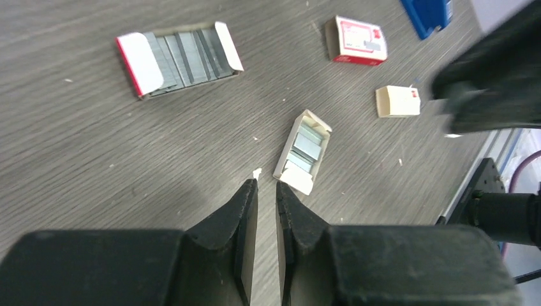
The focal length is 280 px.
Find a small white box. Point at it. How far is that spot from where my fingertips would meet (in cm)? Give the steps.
Where the fingertips would meet: at (265, 187), depth: about 14.9 cm
Small white box: at (397, 99), depth: about 28.9 cm
Ahead = object depth - fingertip depth = 28.9 - 14.9 = 14.0 cm
Right of the fingertips: about 13.6 cm
Down from the fingertips: about -7.6 cm
Total distance = sqrt(ahead^2 + right^2 + down^2) = sqrt(14.0^2 + 13.6^2 + (-7.6)^2) = 20.9 cm
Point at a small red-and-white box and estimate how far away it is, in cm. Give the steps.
Location: (355, 38)
Edges: (353, 62), (358, 21)
Size in pixels = sqrt((358 - 353)^2 + (62 - 21)^2) = 41 px
Physical size: about 4.1 cm
Depth = focal length * physical size / size in pixels = 280 * 4.1 / 41 = 28.0 cm
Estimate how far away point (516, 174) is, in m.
0.409
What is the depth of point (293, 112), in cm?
23.5
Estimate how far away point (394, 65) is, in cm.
32.3
